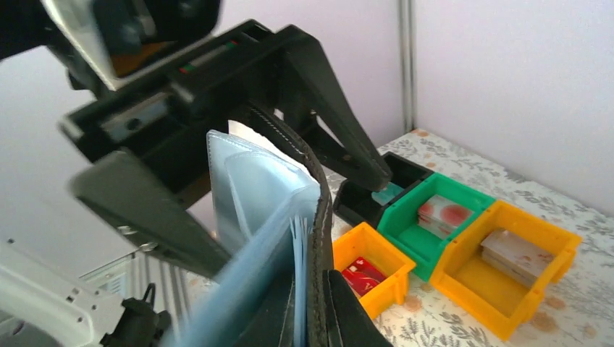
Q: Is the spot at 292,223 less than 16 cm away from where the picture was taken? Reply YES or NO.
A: YES
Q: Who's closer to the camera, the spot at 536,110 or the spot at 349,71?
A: spot at 536,110
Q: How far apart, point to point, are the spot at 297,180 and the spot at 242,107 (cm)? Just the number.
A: 5.9
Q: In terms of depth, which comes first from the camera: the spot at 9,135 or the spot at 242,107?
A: spot at 242,107
